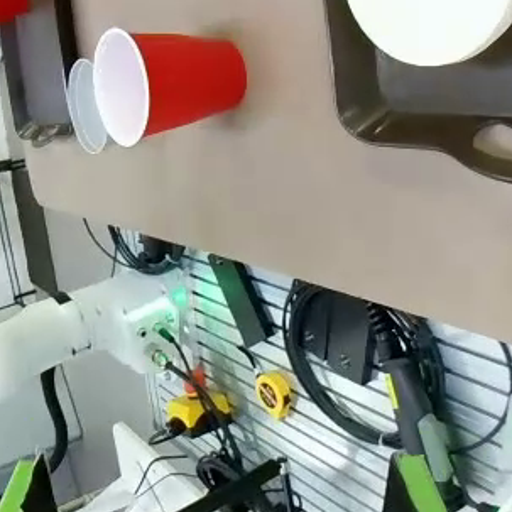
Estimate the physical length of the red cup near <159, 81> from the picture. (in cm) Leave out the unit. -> 13.0
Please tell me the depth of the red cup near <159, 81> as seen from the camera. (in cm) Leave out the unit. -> 44.2
